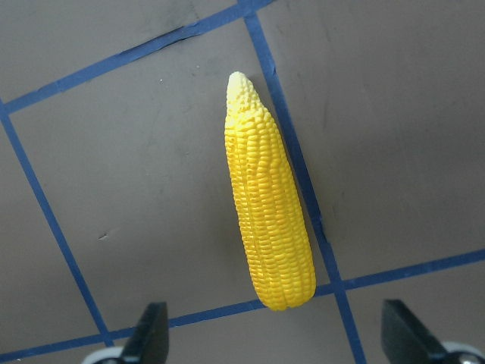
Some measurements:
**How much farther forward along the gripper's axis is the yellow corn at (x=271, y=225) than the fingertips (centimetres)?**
Looks like 10 centimeters.

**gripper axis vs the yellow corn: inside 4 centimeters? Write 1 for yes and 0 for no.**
1

